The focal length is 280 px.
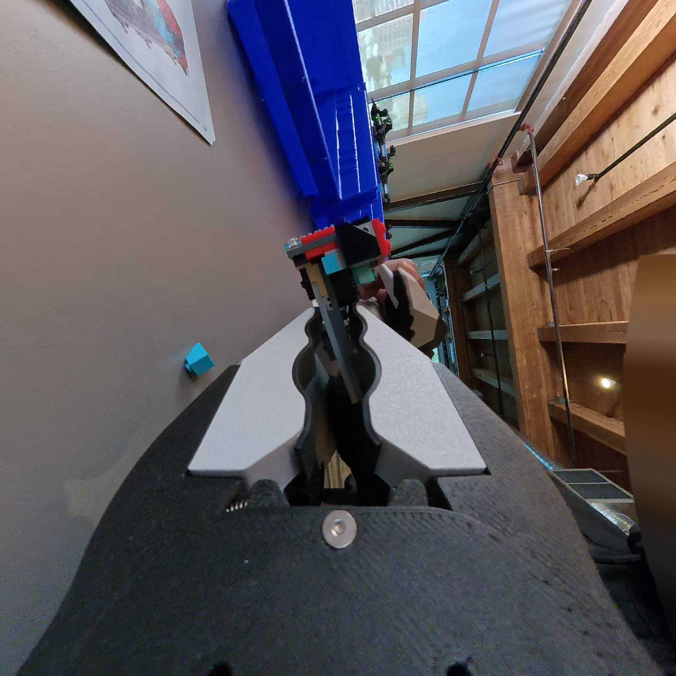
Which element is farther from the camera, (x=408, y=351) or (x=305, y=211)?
(x=305, y=211)

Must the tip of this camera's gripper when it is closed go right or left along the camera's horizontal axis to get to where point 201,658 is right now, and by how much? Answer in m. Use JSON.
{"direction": "left", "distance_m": 0.018}

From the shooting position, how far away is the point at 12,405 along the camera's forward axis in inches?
3.10

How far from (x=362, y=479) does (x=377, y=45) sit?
12.698ft

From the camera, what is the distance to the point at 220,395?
83mm

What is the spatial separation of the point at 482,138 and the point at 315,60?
480.4 cm

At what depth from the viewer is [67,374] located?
93mm

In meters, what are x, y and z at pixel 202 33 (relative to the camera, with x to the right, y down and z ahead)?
(-0.095, -0.212, 0.198)

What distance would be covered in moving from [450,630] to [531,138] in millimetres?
5056

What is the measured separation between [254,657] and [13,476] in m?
0.087

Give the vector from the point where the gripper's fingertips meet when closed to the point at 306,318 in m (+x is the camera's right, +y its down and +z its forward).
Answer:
(-0.013, 0.008, -0.033)

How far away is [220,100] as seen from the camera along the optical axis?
212 millimetres

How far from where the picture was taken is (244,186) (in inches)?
9.09

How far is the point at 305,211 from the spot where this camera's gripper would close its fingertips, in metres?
0.307

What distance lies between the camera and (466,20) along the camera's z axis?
2.608 m

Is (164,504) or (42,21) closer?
(164,504)

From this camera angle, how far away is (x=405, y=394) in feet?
0.272

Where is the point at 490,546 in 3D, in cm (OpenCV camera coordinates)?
(2.6, 3.5, 4.8)

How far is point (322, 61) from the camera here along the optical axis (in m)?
0.467

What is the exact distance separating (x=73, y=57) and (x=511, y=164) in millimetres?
6036

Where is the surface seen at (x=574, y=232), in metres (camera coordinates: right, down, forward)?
(2.859, -1.279, 3.430)

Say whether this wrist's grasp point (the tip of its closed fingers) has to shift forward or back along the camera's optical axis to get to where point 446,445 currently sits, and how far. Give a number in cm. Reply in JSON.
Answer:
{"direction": "back", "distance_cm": 8.4}

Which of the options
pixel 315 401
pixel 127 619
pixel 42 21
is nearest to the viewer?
pixel 127 619

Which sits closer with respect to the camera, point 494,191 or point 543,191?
point 543,191

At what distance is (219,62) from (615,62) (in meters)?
4.211

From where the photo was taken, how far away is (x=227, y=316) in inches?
7.27

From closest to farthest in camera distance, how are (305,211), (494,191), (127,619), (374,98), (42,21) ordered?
1. (127,619)
2. (42,21)
3. (305,211)
4. (374,98)
5. (494,191)
